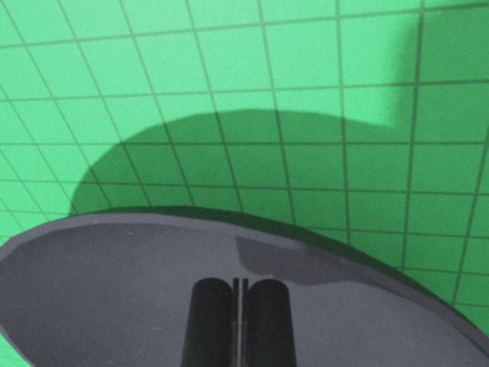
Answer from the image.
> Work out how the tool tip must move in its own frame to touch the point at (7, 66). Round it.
left 6 cm, up 7 cm, forward 2 cm
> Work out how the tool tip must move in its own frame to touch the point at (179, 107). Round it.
left 2 cm, up 6 cm, forward 1 cm
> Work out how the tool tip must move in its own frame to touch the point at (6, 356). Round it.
left 16 cm, down 15 cm, forward 9 cm
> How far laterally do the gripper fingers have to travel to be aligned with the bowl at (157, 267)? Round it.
left 3 cm
